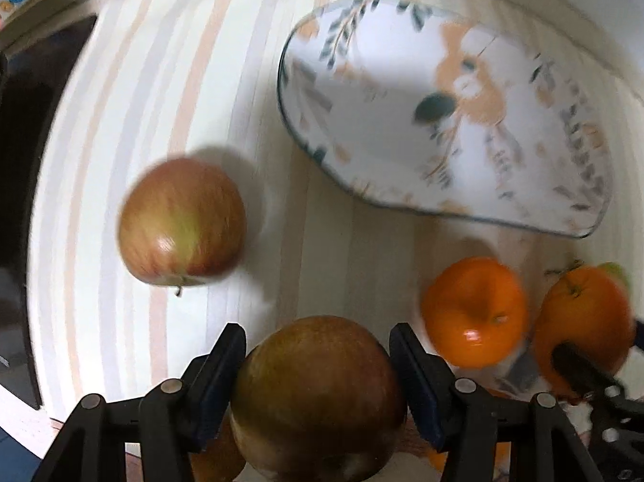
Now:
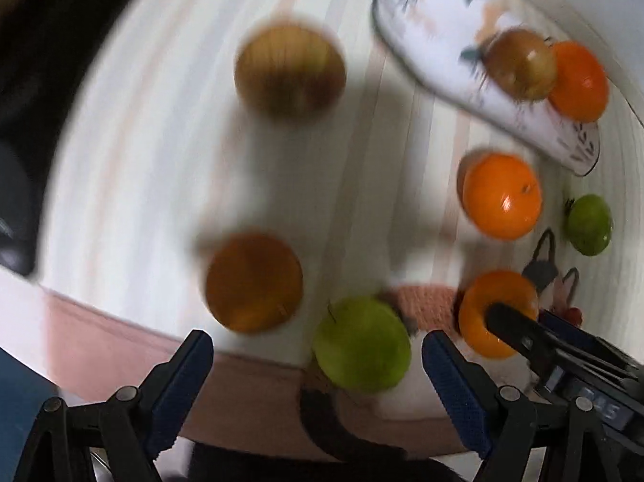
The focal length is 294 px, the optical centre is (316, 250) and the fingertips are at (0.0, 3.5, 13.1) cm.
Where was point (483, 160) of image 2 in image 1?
[449, 269]
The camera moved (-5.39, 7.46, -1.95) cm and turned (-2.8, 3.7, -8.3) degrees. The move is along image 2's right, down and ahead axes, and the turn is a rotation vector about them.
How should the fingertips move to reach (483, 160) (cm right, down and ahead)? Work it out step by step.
Same point in image 1: (449, 269)
Lens distortion: too large to triangulate
Estimated depth: about 16.5 cm
Right of the camera: about 11.1 cm
Down from the camera: about -6.0 cm
From the fingertips = (right, down, depth) - fingertips = (11.1, -6.0, 16.5) - (0.0, 3.5, 13.1) = (11.1, -9.5, 3.4) cm
Is that point where the fingertips would close? no
